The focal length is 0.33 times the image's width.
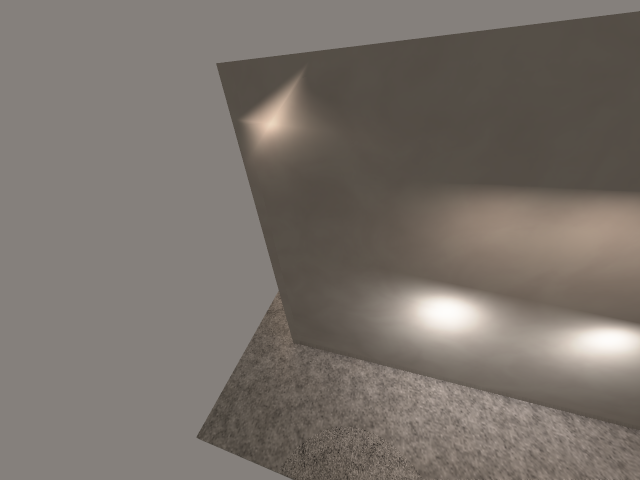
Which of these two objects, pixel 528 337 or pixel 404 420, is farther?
pixel 404 420

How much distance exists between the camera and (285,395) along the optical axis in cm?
222.7

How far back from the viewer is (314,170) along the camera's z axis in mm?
1327

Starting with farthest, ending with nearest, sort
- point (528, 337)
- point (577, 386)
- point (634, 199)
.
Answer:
point (577, 386)
point (528, 337)
point (634, 199)

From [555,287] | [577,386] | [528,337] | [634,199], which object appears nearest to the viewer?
[634,199]

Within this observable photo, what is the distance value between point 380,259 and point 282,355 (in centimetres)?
170.5

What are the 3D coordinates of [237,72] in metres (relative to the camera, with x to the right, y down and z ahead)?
(-0.405, -0.822, 1.139)

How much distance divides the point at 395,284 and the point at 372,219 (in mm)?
560

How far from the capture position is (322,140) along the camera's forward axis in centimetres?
121.4

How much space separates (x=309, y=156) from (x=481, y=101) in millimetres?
798

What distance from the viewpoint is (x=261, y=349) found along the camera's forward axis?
2.618 meters

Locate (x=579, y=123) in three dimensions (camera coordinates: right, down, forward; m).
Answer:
(0.999, -0.449, 0.894)

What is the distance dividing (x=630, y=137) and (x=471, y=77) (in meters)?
0.632

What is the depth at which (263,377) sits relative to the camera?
7.792ft

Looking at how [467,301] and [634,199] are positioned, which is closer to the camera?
[634,199]

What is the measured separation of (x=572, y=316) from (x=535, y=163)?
106.3cm

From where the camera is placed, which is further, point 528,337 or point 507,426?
point 507,426

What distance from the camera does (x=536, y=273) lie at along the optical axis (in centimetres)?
130.5

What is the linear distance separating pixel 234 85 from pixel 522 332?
2.342m

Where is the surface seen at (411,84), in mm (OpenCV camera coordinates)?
(383, -651, 972)

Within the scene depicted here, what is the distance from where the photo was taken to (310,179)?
1368mm

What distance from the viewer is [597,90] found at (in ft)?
2.722

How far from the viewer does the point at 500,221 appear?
1195mm
